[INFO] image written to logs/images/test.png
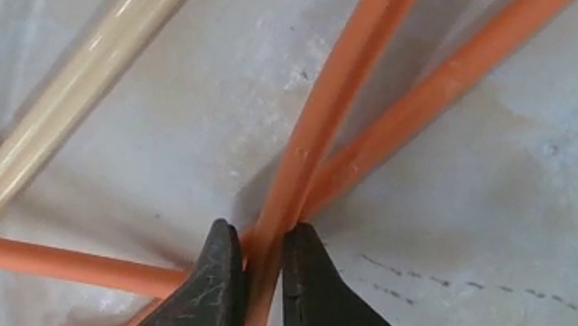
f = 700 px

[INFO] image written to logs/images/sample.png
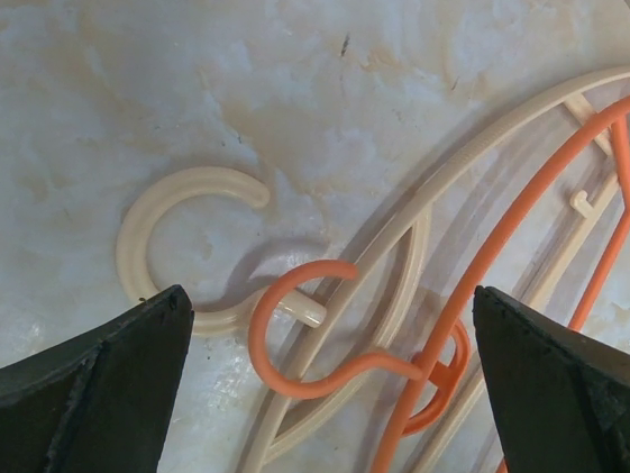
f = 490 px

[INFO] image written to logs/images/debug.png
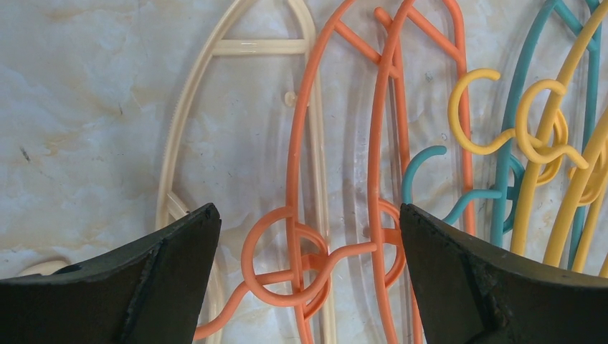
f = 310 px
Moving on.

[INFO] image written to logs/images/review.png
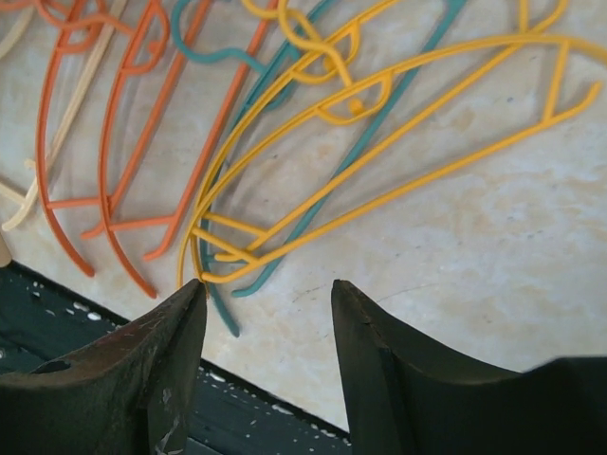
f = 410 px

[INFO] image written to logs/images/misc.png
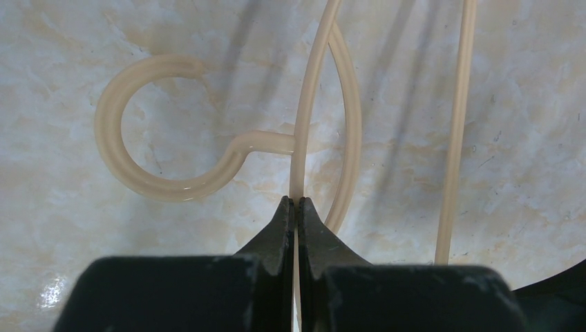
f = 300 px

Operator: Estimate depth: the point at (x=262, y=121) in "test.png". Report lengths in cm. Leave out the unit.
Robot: 14.6
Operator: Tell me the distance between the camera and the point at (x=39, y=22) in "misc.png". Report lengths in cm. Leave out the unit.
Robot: 18.5
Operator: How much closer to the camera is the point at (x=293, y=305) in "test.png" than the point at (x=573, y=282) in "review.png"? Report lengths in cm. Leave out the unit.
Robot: 23.9
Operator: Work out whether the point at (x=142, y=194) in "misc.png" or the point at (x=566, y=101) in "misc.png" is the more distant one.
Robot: point at (x=566, y=101) in "misc.png"
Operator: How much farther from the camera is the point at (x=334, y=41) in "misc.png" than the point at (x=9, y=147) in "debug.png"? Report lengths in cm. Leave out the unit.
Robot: 5.0
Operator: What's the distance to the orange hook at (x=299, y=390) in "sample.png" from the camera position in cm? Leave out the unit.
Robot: 20.2
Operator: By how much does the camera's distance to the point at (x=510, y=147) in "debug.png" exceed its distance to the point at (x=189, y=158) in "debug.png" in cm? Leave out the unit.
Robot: 3.7
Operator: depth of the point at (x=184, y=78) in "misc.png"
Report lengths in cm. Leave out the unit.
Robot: 21.2
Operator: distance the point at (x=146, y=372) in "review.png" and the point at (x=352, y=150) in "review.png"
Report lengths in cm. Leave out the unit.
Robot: 28.3
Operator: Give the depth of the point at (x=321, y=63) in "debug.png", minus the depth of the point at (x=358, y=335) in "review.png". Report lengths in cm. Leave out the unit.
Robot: 10.9
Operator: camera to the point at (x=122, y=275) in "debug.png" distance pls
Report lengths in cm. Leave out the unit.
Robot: 7.2
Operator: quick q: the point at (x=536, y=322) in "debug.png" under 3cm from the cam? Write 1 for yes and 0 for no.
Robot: 0
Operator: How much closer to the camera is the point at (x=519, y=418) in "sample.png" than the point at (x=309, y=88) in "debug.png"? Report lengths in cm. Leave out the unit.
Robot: 8.3
